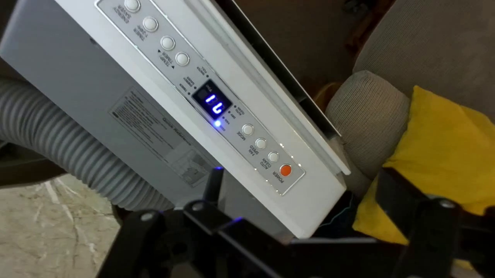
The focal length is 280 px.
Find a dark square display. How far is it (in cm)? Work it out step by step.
Pixel: (209, 95)
Opposite edges: (200, 87), (223, 112)
Span in the image = sqrt((223 - 200)^2 + (112 - 87)^2) = 34 px
Real span: about 4.0 cm
Distance from the camera = focal length * real span / span in the image = 280 * 4.0 / 34 = 32.9 cm
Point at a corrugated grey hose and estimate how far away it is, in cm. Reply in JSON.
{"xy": [38, 127], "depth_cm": 53.7}
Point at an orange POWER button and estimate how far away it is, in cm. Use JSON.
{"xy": [286, 169], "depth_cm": 37.9}
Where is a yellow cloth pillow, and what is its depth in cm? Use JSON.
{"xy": [442, 157], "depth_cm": 66.6}
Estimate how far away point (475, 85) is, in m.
0.80
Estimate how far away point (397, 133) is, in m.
0.72
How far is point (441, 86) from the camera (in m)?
0.79
